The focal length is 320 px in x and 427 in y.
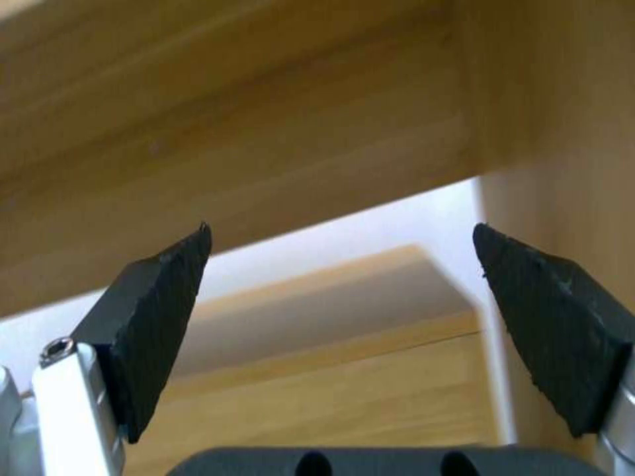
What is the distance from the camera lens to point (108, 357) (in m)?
0.069

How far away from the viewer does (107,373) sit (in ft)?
0.230
